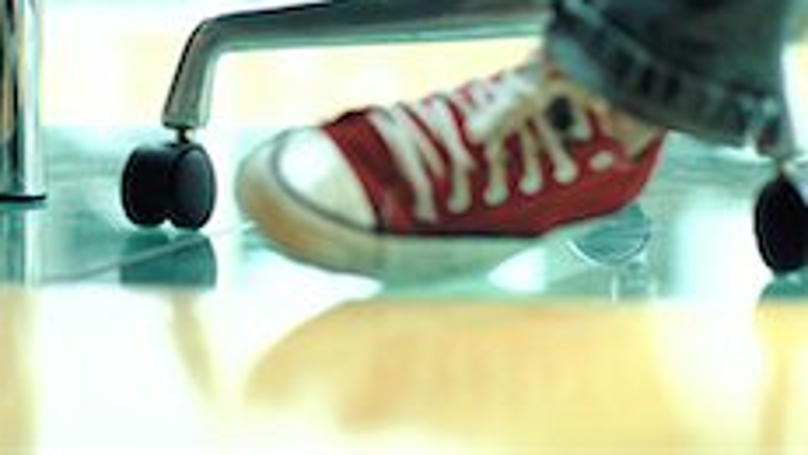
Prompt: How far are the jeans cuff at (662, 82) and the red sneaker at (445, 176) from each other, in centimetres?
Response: 14.7 cm

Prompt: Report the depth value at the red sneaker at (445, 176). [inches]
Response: 91.0 in

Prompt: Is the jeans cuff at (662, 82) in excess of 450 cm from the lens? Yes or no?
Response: No

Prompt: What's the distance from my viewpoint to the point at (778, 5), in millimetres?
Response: 2279 mm

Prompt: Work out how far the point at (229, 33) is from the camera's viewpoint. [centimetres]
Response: 299.8 cm

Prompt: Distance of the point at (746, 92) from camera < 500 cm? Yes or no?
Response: Yes

